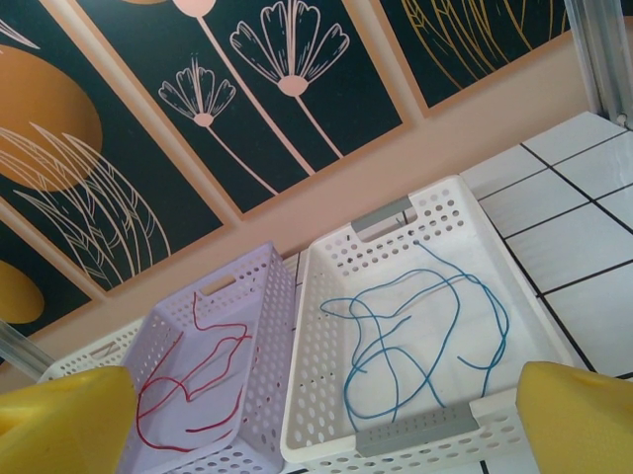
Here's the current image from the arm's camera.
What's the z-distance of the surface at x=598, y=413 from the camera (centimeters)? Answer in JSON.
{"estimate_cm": 6.7}
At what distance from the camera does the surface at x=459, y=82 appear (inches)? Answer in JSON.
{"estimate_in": 22.3}
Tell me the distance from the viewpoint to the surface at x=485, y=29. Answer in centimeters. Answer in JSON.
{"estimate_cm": 53.0}
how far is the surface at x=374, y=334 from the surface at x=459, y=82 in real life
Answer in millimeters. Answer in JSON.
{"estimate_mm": 386}
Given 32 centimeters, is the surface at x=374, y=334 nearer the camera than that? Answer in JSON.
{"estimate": false}
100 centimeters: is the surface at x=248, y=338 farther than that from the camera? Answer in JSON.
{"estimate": false}
